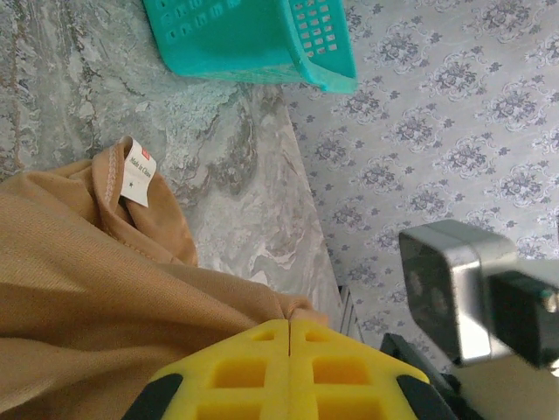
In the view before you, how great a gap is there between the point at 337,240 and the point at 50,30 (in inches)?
20.02

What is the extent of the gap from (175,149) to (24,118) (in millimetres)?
100

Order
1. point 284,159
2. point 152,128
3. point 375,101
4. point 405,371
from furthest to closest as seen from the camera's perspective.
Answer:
point 375,101, point 284,159, point 152,128, point 405,371

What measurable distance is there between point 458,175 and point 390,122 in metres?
0.129

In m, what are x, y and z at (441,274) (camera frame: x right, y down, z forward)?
(0.051, 0.021, 0.111)

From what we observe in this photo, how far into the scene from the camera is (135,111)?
0.688ft

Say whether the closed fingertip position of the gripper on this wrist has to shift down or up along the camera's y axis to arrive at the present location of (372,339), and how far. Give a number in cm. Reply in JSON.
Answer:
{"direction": "down", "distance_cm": 21.9}

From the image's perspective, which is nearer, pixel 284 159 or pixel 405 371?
pixel 405 371

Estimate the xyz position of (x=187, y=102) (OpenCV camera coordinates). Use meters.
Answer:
(-0.074, -0.082, 0.261)

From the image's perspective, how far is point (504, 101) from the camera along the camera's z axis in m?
0.457

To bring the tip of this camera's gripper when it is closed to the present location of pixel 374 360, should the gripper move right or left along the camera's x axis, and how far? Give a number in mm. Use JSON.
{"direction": "right", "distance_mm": 17}

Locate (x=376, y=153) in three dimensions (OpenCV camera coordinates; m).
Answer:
(0.143, -0.088, 0.531)

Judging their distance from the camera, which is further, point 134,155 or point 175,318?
point 134,155

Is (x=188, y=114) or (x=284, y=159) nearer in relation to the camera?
(x=188, y=114)

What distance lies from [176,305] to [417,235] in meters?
0.088

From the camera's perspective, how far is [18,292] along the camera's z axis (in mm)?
105

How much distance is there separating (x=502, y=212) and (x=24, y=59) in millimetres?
580

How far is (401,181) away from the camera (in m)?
0.538

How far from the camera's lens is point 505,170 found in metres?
0.490

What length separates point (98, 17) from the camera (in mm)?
194

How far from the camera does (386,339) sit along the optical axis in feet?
0.551

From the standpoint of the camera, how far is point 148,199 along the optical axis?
192 mm

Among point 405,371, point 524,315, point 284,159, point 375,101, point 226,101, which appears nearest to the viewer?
point 405,371

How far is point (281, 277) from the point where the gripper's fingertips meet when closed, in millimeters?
278

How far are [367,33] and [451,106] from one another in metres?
0.155

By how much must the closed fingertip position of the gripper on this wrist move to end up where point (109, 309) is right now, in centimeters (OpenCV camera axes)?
(-5.8, -0.3, 1.7)

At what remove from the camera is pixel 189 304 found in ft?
0.347
